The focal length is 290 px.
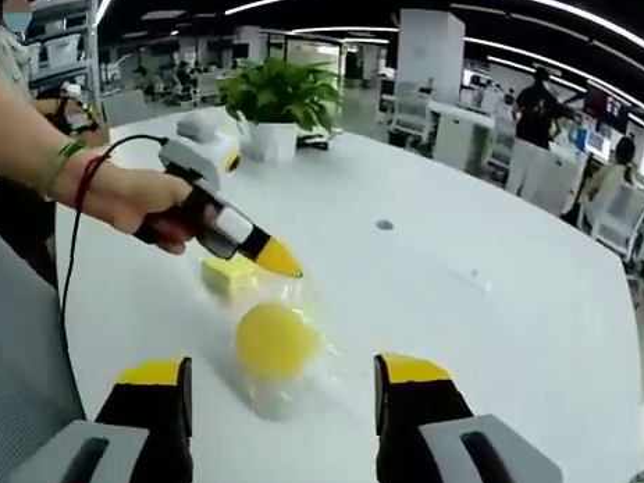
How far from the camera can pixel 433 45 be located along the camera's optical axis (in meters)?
4.251

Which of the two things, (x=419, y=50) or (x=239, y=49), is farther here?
(x=239, y=49)

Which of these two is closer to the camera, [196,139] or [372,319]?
[196,139]

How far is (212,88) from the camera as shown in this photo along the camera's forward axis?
4824mm

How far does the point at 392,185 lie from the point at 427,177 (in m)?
0.178

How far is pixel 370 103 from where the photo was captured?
4.857m

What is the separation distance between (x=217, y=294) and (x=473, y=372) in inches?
14.77

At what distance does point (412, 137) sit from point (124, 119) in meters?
3.170

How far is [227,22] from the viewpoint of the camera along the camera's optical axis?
15.241 feet

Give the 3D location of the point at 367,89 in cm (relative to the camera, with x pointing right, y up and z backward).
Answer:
(92.9, 279.8, -492.6)

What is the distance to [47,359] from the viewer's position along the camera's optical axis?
22.5 centimetres

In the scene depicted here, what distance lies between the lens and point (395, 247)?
0.548 meters

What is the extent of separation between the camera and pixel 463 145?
2776 mm

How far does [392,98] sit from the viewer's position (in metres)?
3.214

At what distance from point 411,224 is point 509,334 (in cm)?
32.5

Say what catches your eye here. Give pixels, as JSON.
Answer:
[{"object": "round yellow silicone block", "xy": [277, 341]}]

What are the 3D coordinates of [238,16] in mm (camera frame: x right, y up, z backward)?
(-1575, 4726, -4632)
